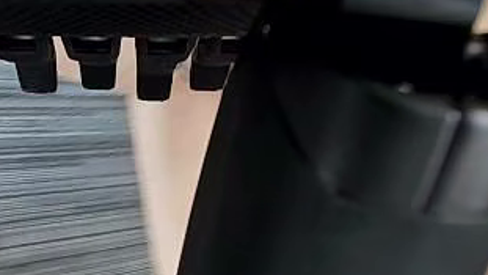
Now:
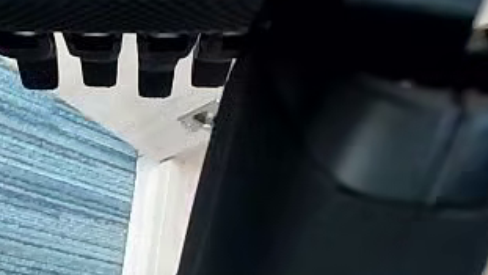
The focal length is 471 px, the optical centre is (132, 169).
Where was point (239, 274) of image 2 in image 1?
on the gripper
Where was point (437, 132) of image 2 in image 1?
on the gripper
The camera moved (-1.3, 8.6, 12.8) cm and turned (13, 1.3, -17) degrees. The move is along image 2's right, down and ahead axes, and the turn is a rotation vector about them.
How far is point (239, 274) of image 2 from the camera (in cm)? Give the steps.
Match in image 1: it moves with the camera, so can't triangulate
Depth ≈ 5.6 cm
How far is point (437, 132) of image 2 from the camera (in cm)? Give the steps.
Match in image 1: it moves with the camera, so can't triangulate
Depth ≈ 4.1 cm
